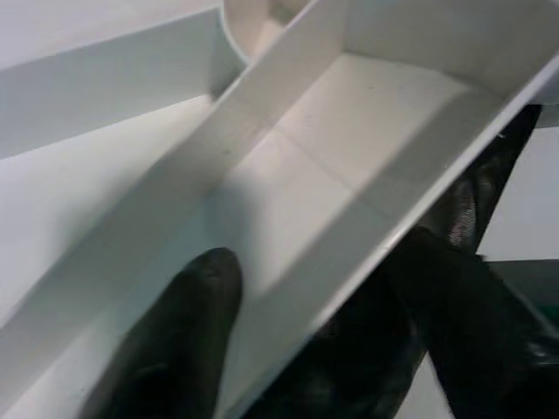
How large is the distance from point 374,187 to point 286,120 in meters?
0.04

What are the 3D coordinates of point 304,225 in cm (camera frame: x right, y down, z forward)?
(0.8, 0.5, 12.4)

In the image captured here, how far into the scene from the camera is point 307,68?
12.7 cm

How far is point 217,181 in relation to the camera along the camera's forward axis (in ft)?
0.44

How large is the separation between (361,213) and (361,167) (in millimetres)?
16

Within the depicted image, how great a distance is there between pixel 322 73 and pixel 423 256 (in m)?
0.08

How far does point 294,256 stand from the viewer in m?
0.12

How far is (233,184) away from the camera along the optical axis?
0.438 ft

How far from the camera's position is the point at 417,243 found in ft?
0.28

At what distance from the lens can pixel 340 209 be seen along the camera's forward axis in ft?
0.40

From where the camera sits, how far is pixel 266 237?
129 mm

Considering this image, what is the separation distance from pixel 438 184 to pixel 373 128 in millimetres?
41

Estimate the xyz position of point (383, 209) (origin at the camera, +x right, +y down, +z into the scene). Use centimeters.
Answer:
(3.2, 0.0, 11.2)

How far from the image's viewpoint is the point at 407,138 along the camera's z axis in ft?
0.38

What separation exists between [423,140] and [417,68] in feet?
0.10

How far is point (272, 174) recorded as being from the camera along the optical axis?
12.9cm

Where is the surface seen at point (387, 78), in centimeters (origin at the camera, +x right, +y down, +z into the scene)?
(3.8, -4.7, 12.7)

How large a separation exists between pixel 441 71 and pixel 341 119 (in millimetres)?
37
